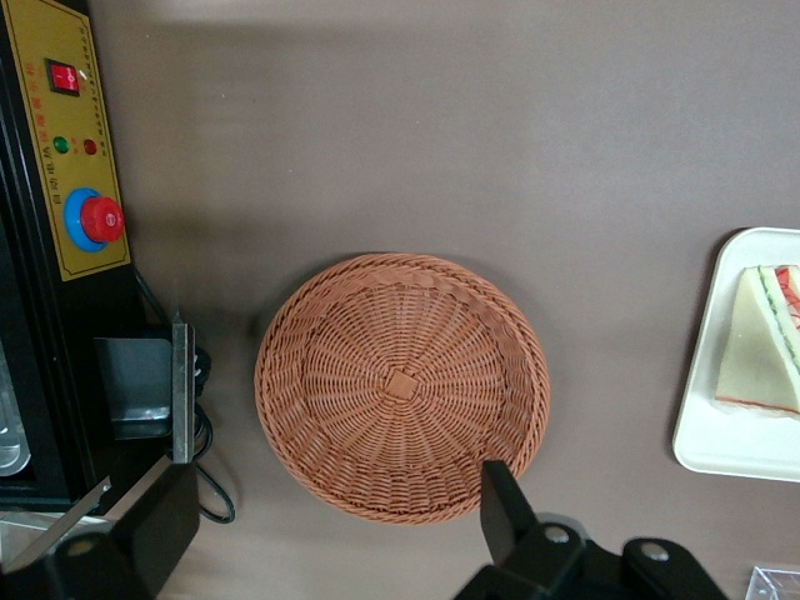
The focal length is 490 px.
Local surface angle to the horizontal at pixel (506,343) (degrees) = 64
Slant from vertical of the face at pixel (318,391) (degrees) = 89
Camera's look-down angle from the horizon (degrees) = 74
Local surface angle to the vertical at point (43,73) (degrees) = 2
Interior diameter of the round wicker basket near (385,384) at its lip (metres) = 0.273
